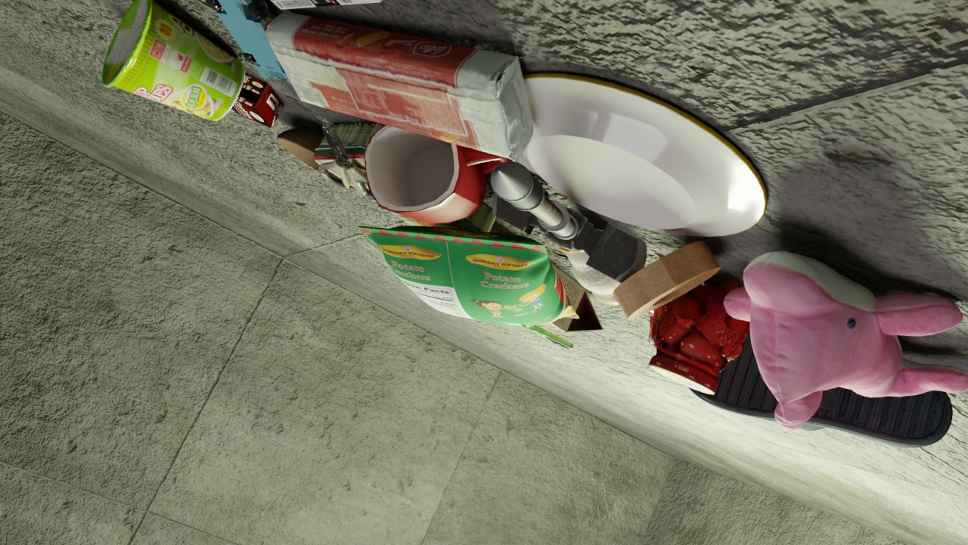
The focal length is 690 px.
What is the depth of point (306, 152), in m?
0.845
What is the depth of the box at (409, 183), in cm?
80.9
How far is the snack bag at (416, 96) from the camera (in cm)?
53.0
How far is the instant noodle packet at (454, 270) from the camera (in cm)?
79.1
